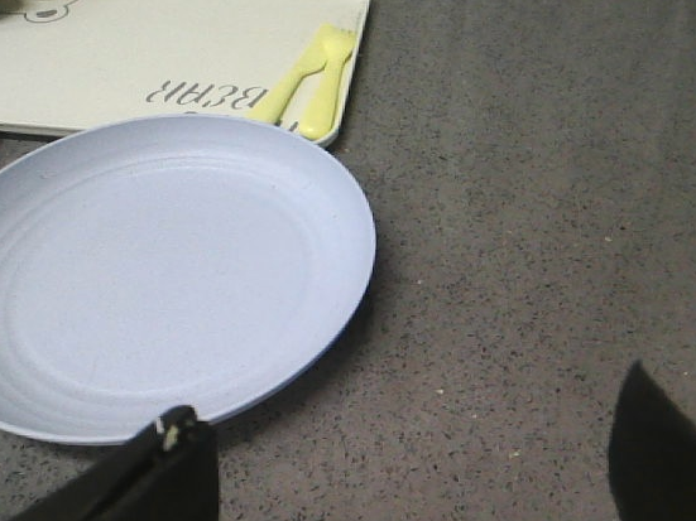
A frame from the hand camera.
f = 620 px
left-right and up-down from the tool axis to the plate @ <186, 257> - Left by 12.6 centimetres and down by 4.6 centimetres.
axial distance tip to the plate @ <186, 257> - 24.1 centimetres.
